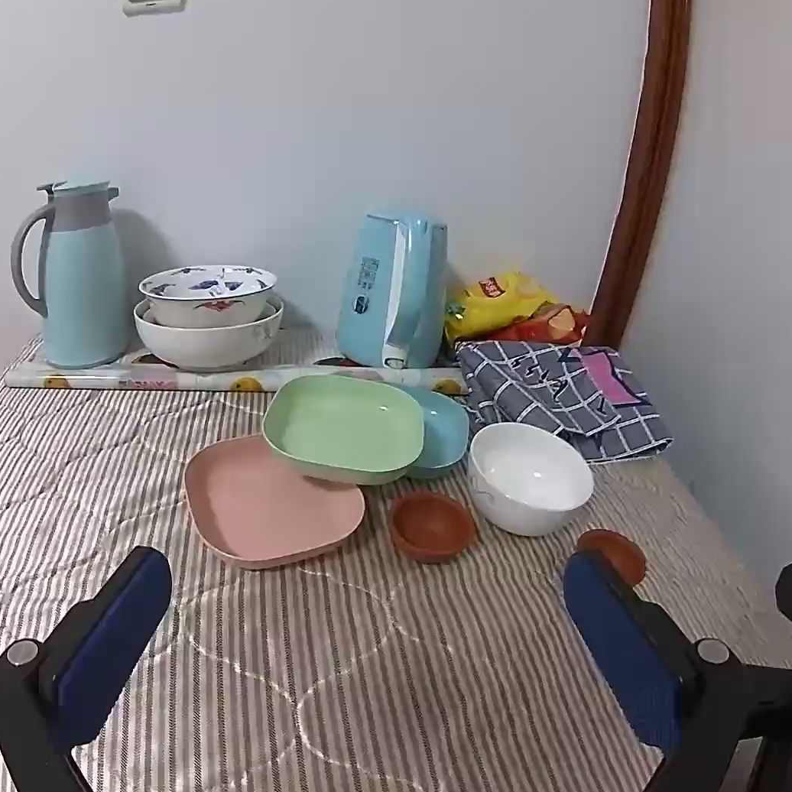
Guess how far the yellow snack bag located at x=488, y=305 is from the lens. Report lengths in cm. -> 66.0 cm
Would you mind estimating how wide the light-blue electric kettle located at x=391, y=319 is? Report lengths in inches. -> 5.2 in
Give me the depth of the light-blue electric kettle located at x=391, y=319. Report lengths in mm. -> 569 mm
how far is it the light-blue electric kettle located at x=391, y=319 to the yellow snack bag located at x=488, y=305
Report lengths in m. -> 0.180 m
